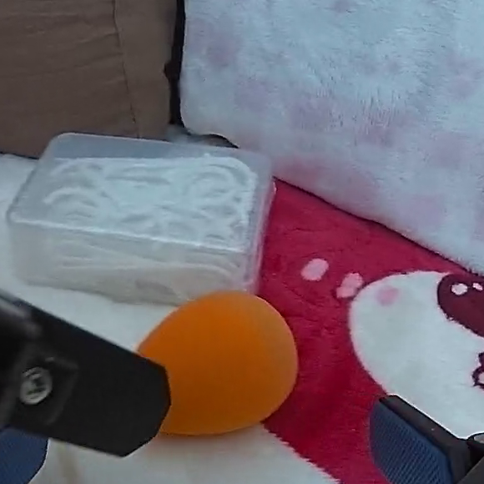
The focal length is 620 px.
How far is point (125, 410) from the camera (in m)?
0.104
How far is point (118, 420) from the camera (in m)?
0.103
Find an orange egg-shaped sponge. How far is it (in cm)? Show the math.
Location: (224, 350)
Opposite edges: (202, 297), (241, 428)
Size in the image = sqrt((241 - 202)^2 + (428 - 297)^2) = 137 px
Actual size: about 3.8 cm
Depth = focal length * actual size / size in the image = 620 * 3.8 / 137 = 17.2 cm
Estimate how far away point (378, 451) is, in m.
0.131
